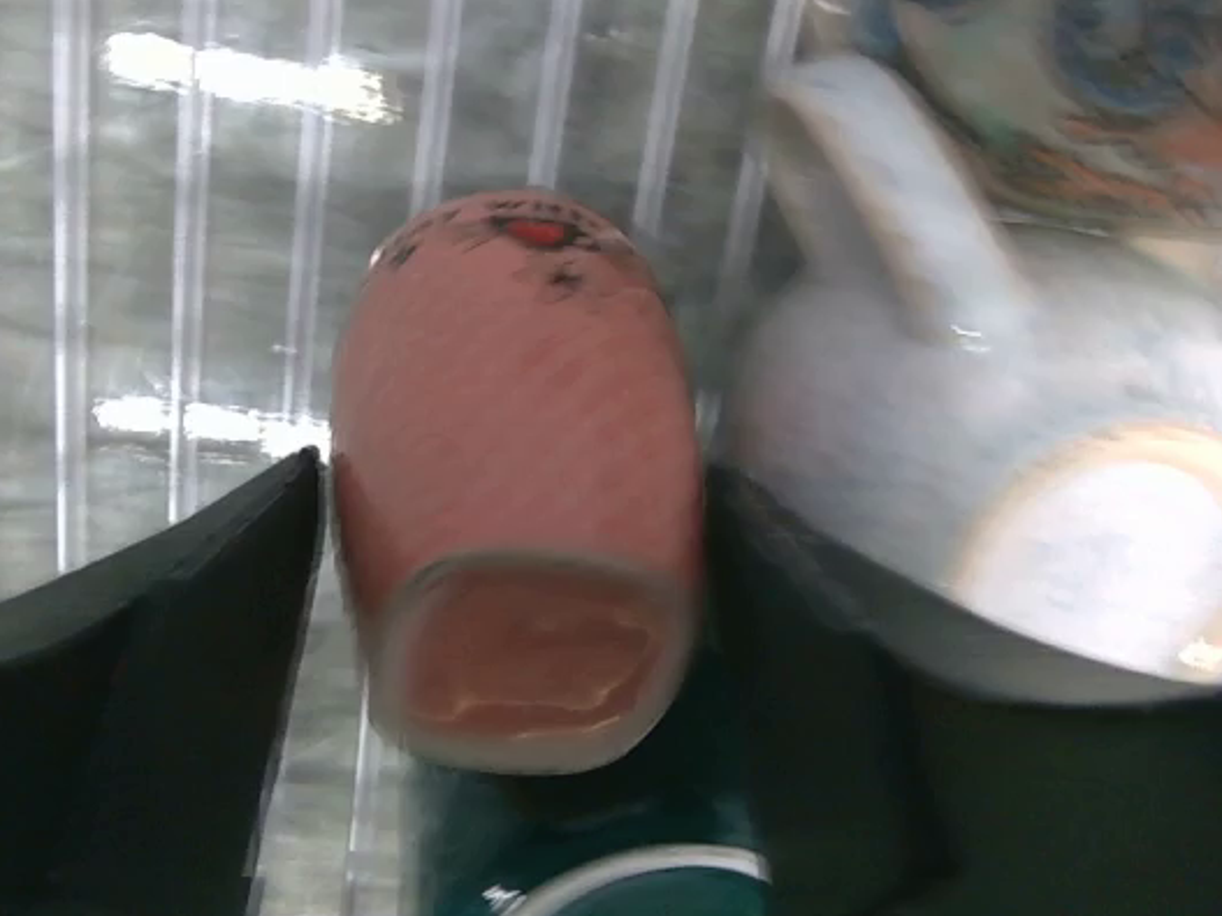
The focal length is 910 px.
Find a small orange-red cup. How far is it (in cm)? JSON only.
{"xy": [515, 471], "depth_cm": 11.9}
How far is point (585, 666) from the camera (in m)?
0.12
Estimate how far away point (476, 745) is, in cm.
12.6
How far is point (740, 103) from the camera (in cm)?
23.6
